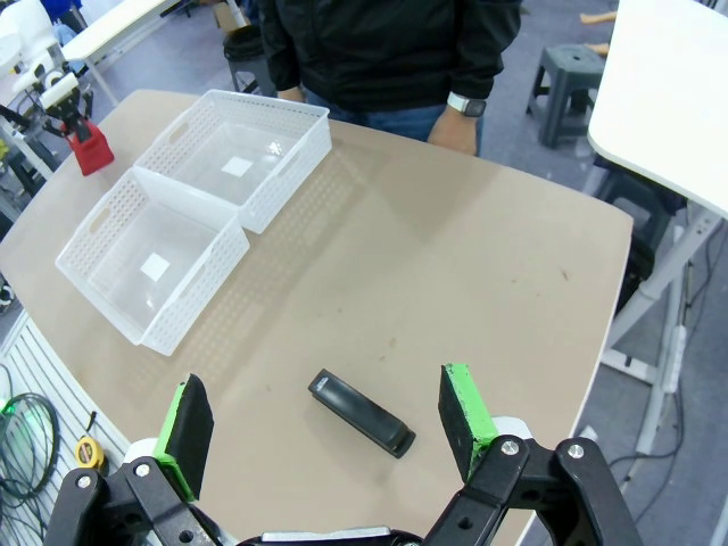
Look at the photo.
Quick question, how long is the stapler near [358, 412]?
11.9 cm
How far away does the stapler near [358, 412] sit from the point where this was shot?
39.0 cm
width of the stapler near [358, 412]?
3.2 cm
